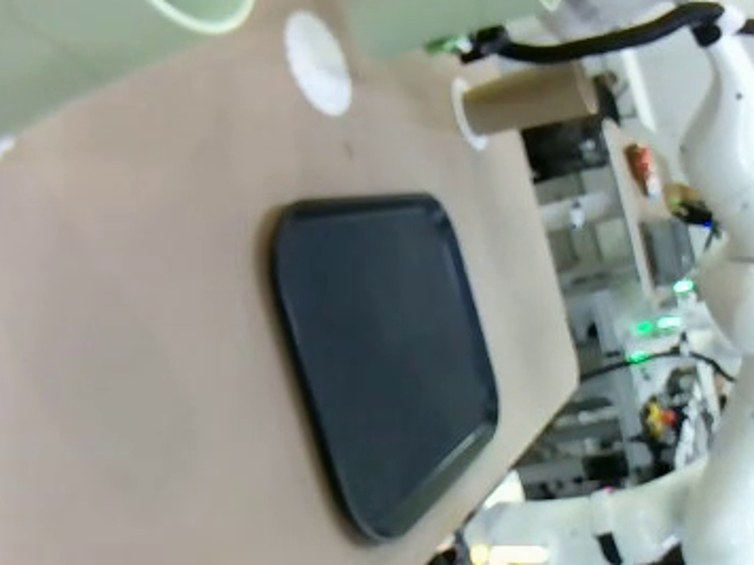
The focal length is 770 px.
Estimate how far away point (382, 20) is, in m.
0.58
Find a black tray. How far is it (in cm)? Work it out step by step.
Position in the image: (384, 358)
Edges: (345, 199), (431, 507)
Apparent span = √((431 - 345)² + (507 - 199)²) = 320 px
True span ≈ 26.5 cm
Depth = focal length · true span / apparent span = 770 · 26.5 / 320 = 63.8 cm
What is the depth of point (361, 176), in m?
0.66
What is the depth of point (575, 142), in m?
3.15
